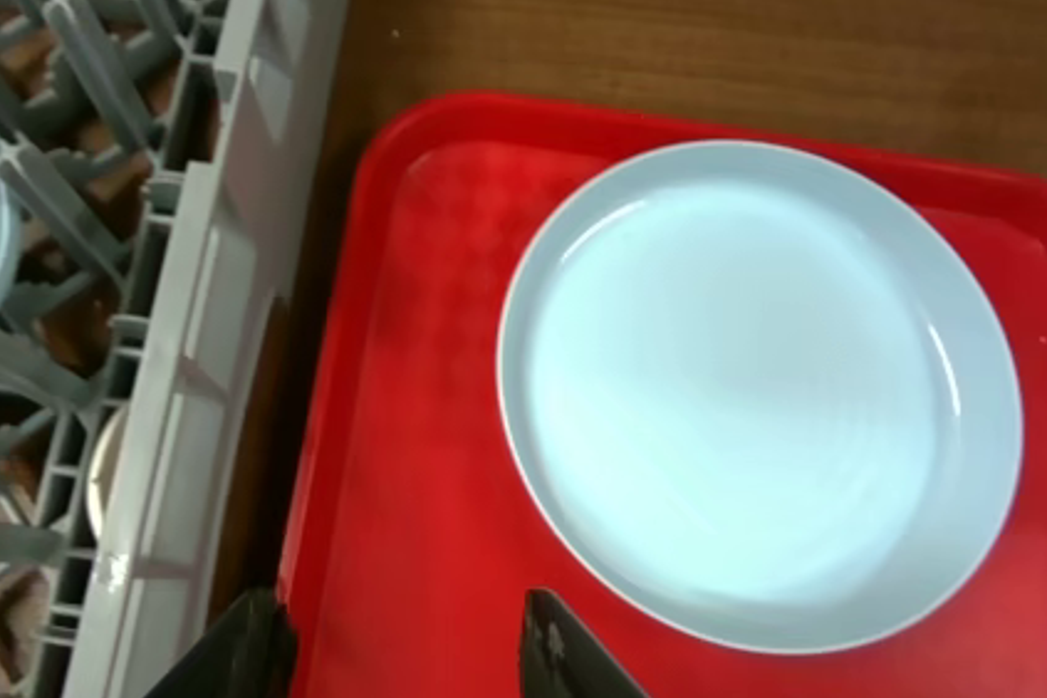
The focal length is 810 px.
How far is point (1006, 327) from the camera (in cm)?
31.0
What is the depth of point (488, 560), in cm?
28.3
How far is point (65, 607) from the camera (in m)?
0.26
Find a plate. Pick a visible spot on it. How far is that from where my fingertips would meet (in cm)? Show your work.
Where the fingertips would meet: at (399, 632), depth: about 9.5 cm
Plate: at (761, 397), depth: about 29.8 cm
Ahead = object depth - fingertip depth = 29.8 - 9.5 = 20.3 cm
Right of the fingertips: about 13.3 cm
Down from the fingertips: about -1.6 cm
Distance = sqrt(ahead^2 + right^2 + down^2) = sqrt(20.3^2 + 13.3^2 + (-1.6)^2) = 24.3 cm
